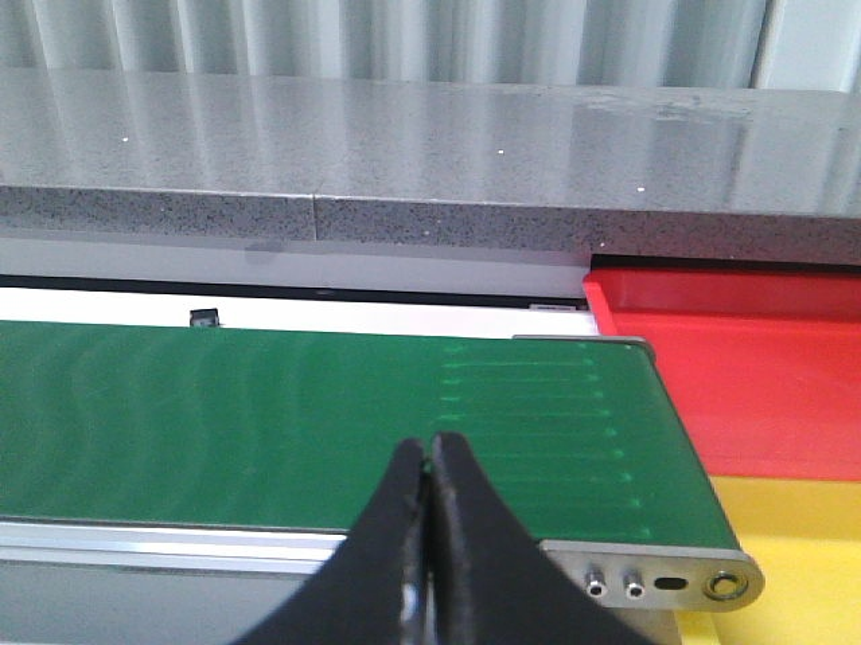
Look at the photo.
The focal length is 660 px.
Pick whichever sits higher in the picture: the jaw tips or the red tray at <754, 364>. In the picture, the red tray at <754, 364> appears higher than the jaw tips.
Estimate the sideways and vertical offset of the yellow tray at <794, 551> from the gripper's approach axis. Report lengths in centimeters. Move 17.6 centimeters to the right and 15.6 centimeters down.
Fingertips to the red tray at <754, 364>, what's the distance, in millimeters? Close to 431 millimeters.
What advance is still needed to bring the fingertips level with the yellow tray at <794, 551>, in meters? About 0.167 meters.
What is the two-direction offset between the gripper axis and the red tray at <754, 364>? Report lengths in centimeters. In the end effector's frame, pointing the fingers straight at the red tray at <754, 364> calls for a shift of 23.0 centimeters to the right and 13.6 centimeters down.
